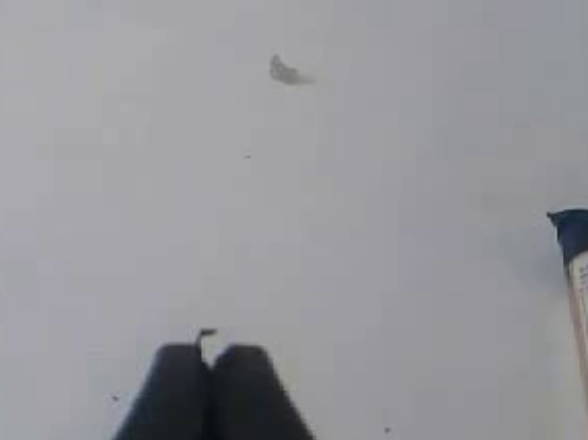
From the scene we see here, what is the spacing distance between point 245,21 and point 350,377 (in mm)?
276

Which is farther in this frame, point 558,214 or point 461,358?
point 558,214

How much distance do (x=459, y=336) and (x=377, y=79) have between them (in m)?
0.194

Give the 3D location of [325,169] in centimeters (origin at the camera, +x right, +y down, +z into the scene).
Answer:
(1.5, -2.3, 46.6)

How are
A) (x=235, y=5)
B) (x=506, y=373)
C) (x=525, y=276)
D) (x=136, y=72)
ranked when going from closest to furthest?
(x=506, y=373), (x=525, y=276), (x=136, y=72), (x=235, y=5)

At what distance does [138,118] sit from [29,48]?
0.083 m

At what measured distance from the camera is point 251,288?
39.1 centimetres

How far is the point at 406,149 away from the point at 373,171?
30 mm

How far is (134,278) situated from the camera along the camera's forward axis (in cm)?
38.4

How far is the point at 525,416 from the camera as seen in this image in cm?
36.5

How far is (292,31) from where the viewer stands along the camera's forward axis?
0.574 m

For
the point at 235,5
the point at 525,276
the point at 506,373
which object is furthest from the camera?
the point at 235,5

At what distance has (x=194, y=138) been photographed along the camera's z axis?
46.9 centimetres

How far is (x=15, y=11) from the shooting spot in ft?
1.775

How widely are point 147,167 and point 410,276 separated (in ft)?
0.404

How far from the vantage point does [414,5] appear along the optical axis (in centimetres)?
63.1

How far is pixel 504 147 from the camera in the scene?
510mm

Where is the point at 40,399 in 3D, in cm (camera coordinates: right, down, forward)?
(-8.3, 5.8, 32.9)

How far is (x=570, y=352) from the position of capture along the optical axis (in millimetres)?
396

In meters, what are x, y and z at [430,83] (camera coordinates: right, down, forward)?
(0.073, -0.074, 0.550)

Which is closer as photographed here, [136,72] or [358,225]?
[358,225]

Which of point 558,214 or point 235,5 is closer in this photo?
point 558,214

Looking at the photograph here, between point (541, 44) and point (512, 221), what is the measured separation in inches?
7.59
